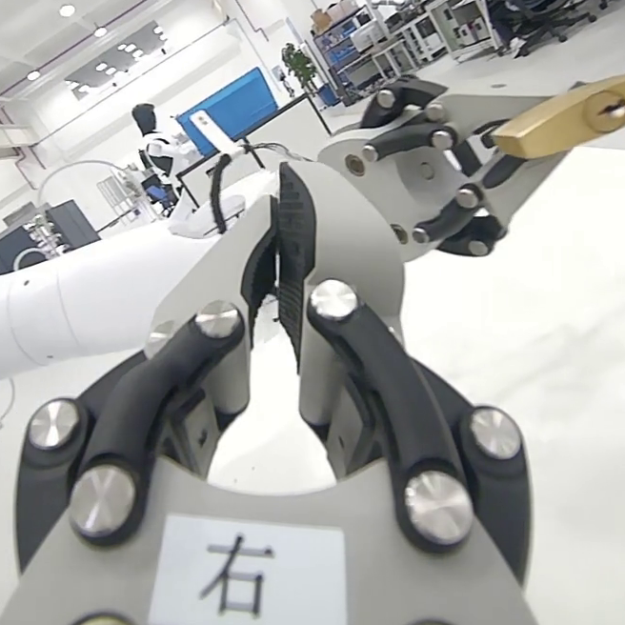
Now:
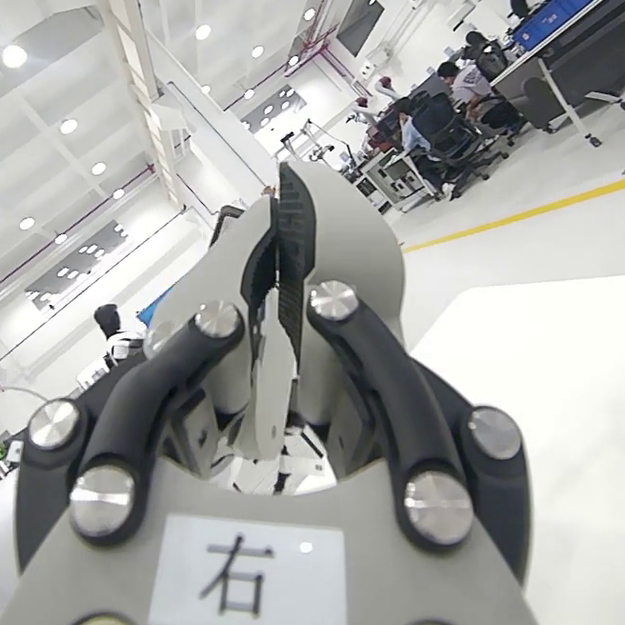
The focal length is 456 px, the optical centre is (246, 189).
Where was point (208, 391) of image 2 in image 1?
on the gripper
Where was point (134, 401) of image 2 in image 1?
on the gripper
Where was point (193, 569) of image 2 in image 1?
on the gripper
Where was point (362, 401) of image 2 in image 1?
on the gripper
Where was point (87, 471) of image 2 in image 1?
on the gripper
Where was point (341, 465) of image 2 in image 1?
on the gripper
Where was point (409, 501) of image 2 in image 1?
on the gripper
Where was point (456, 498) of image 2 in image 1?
on the gripper
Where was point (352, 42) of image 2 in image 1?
out of view
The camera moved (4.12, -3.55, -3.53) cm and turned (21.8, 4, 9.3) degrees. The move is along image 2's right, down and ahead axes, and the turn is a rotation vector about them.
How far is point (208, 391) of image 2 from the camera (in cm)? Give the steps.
Same point in image 1: it moves with the camera, so can't triangulate
Depth by eye ≈ 8.1 cm
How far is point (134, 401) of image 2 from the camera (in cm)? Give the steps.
Same point in image 1: it moves with the camera, so can't triangulate
Depth by eye ≈ 7.1 cm
